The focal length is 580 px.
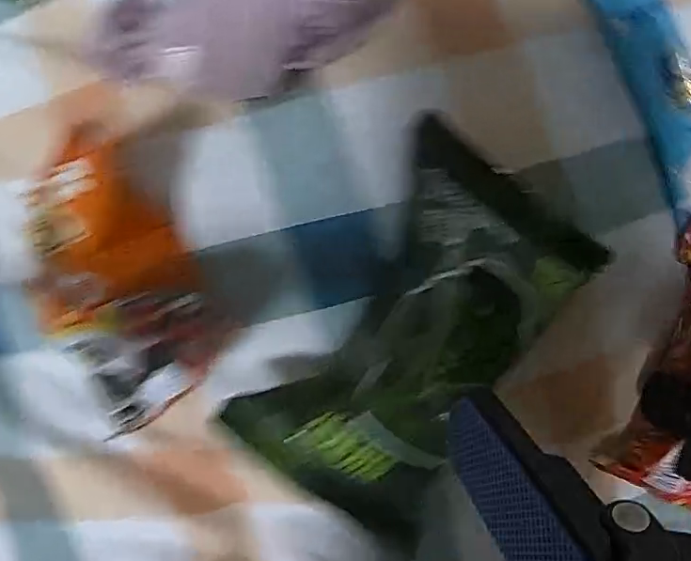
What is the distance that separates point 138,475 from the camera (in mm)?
186

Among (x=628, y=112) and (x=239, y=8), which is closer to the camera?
(x=239, y=8)

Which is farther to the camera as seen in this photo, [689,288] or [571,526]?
[689,288]

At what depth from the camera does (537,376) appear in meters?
0.191

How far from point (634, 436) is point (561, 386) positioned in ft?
0.132

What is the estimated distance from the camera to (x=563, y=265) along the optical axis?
0.552ft

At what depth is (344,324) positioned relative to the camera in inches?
7.40

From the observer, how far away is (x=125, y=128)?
0.185 meters

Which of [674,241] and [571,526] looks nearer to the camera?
[571,526]

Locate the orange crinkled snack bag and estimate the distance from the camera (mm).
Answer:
(110, 244), 167 mm

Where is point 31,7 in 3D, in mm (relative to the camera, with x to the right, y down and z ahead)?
(-119, -107, 183)

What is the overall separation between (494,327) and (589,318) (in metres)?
0.049

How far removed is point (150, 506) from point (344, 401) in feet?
0.265

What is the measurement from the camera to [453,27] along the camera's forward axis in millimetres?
185

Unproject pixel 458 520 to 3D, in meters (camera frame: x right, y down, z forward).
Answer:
(0.043, 0.084, 0.191)

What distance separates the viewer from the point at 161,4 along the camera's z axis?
0.585ft

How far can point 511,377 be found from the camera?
0.625 feet

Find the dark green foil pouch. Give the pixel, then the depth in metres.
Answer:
(431, 328), 0.168 metres

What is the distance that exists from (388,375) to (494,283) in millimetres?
41
